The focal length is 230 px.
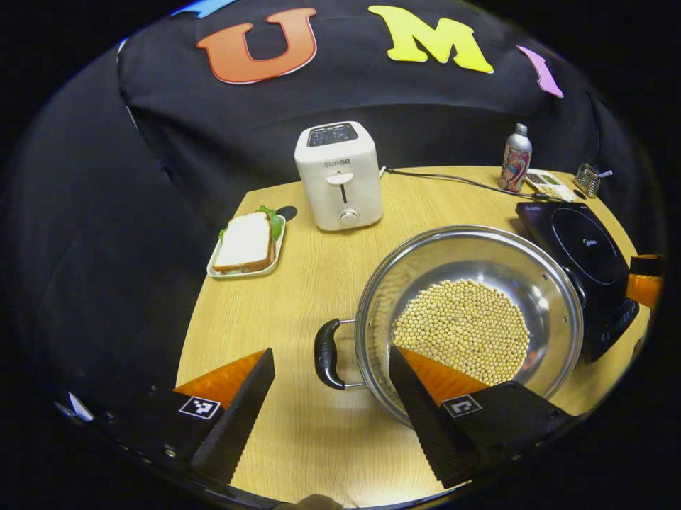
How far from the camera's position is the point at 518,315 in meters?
0.216

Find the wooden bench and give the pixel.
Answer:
(308,283)

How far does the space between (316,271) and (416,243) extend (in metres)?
0.159

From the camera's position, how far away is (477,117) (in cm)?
43.4

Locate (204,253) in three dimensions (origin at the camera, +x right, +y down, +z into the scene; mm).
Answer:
(-439, -8, 641)

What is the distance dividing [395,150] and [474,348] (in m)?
0.535

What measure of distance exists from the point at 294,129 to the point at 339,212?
32.8 cm

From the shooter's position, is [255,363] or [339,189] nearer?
[255,363]

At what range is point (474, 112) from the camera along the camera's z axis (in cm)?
42.2

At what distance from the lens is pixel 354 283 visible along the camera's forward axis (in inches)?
12.18

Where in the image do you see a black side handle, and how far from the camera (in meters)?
(327, 353), 0.202 meters

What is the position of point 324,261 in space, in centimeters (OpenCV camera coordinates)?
(-2.4, 1.2, 34.6)

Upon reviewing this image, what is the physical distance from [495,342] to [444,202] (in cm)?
30.7

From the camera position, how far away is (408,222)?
37.6 cm

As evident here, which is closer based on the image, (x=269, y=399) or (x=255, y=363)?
(x=255, y=363)

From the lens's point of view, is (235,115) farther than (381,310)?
Yes

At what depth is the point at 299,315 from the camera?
28.7 cm

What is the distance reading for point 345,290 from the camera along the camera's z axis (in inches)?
11.96

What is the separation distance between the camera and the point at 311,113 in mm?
448
